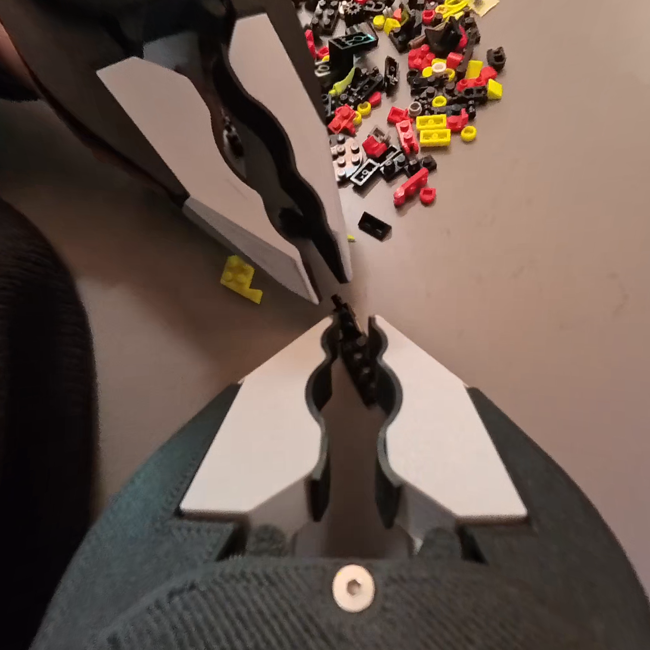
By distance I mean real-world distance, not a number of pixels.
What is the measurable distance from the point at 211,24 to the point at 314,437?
14.9cm

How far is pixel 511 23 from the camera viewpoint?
0.212 metres

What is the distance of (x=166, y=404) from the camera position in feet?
0.590

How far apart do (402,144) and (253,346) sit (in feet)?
0.443

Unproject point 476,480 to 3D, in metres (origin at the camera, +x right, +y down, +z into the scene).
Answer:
(0.030, 0.031, 0.065)

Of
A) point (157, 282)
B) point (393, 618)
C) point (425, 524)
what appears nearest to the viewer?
point (393, 618)

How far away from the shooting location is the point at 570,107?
18.5 centimetres

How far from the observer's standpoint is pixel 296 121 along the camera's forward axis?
144 millimetres

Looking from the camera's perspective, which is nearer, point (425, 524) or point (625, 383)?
point (425, 524)

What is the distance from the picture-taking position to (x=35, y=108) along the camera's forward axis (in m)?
0.275

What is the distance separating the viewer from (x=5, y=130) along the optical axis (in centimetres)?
27.4

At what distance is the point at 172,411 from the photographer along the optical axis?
0.178 m

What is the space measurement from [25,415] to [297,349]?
0.427ft

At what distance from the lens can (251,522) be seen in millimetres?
62

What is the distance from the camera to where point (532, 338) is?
151 mm

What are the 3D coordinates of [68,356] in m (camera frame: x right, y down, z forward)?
(-0.127, 0.017, 0.185)

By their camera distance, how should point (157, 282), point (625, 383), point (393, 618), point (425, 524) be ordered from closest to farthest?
point (393, 618) < point (425, 524) < point (625, 383) < point (157, 282)

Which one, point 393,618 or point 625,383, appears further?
point 625,383

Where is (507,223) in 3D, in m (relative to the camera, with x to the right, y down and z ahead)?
(0.093, -0.050, 0.172)

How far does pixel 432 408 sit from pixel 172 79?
134mm

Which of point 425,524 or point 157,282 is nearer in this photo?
point 425,524

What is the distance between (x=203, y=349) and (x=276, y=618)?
6.06 inches
